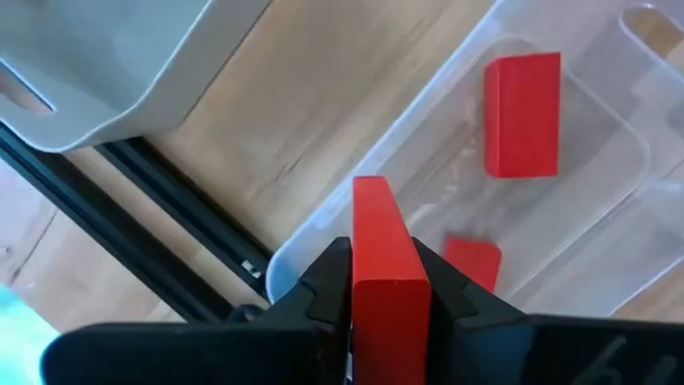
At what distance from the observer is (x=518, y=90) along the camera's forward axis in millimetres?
170

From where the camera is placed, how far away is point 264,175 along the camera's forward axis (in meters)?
0.228

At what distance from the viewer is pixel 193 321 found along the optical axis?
0.233 m

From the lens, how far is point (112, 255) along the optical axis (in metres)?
0.237

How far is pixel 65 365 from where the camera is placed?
0.114ft

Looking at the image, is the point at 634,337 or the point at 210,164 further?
the point at 210,164

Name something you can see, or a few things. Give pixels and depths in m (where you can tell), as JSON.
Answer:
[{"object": "clear bin", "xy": [631, 139]}, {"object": "red block", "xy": [387, 272], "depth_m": 0.069}]

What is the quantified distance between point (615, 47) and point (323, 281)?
0.694ft

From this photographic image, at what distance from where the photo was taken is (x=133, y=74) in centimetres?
22.6

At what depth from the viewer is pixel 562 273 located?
0.690 feet

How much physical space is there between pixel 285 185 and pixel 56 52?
0.575 feet

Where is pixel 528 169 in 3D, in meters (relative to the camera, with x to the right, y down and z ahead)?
(0.093, -0.013, 0.173)

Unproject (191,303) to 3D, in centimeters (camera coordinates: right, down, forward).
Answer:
(-10.2, 7.2, 23.1)

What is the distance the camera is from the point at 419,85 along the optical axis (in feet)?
0.668

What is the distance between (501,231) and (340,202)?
0.101 m

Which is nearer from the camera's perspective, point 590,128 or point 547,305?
point 590,128

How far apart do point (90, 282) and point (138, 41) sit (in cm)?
18.4
